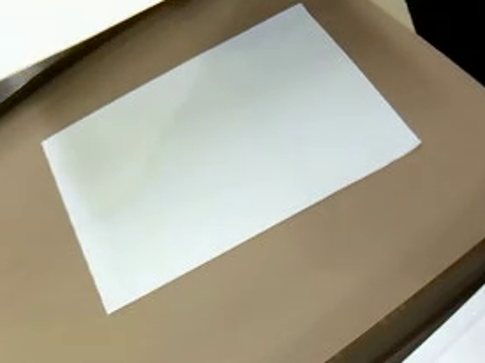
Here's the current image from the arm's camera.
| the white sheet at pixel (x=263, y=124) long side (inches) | 11.5 |
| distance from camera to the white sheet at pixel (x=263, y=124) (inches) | 21.7 |
